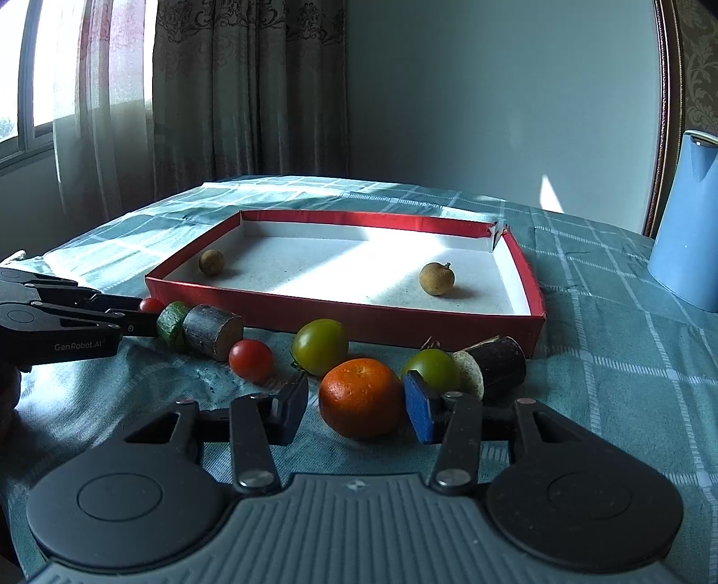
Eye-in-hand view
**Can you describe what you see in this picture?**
Two robot grippers are at a table covered with a blue-green checked cloth, where various fruits and vegetables lie in front of a shallow red-and-white box holding two small round brownish items.

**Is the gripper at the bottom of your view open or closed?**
Open, around the orange fruit

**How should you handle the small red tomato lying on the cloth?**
Grip it gently so that its soft skin isn't crushed.

**From where this photo was taken, how far away is the red tray at (341, 317) in millimeters?**
222 millimetres

